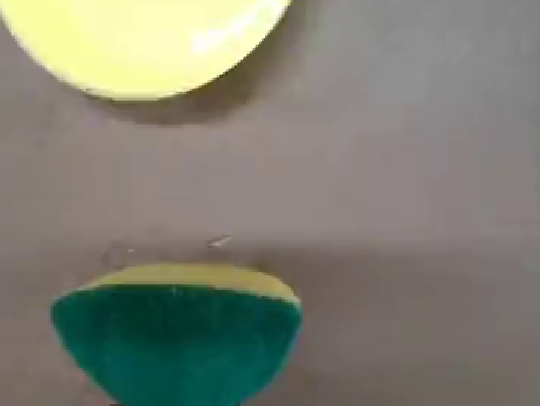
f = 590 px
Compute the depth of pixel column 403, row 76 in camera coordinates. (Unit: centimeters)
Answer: 24.9
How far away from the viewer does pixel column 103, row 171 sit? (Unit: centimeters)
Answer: 26.0
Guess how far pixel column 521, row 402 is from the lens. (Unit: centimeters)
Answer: 25.6
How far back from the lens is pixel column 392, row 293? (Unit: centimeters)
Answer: 25.6
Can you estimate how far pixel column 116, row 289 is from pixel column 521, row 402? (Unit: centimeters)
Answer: 20.3
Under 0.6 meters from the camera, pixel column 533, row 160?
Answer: Yes
